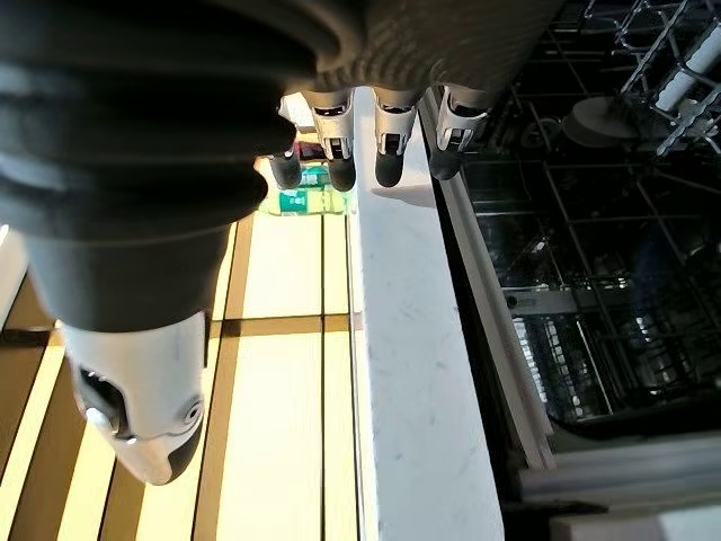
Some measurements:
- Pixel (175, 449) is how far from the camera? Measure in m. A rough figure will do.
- Approximately 0.08 m
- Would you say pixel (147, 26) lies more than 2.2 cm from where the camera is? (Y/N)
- Y
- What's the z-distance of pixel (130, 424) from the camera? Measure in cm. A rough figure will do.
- Approximately 8 cm
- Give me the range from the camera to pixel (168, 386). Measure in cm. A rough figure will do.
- Approximately 7 cm
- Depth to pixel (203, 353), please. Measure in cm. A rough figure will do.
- Approximately 8 cm
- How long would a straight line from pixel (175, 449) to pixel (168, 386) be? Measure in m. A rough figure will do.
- Approximately 0.02 m
